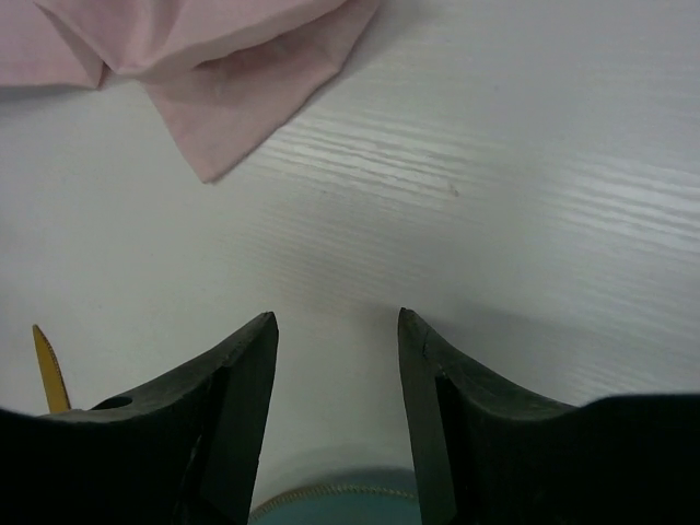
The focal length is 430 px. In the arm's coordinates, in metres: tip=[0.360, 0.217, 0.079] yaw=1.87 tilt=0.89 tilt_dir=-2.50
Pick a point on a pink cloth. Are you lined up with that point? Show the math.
Pink cloth: pixel (226, 68)
Spot straight below the gripper: (377, 305)
Error right in the image ≈ -0.070 m
Error up in the image ≈ 0.109 m
Image right, in the arm's axes = (cos(yaw), sin(yaw)) = (cos(1.87), sin(1.87)) = (-0.295, 0.956)
Image up, in the arm's axes = (-sin(yaw), cos(yaw)) = (-0.956, -0.295)
Move = error right × image right + error up × image up = -0.070 × (-0.295, 0.956) + 0.109 × (-0.956, -0.295) = (-0.084, -0.099) m
New position = tip + move = (0.360, 0.217) + (-0.084, -0.099) = (0.276, 0.118) m
Distance to move = √((-0.084)² + (-0.099)²) = 0.130 m
Lined up (within 0.02 m)? 0.130 ≥ 0.02, so no
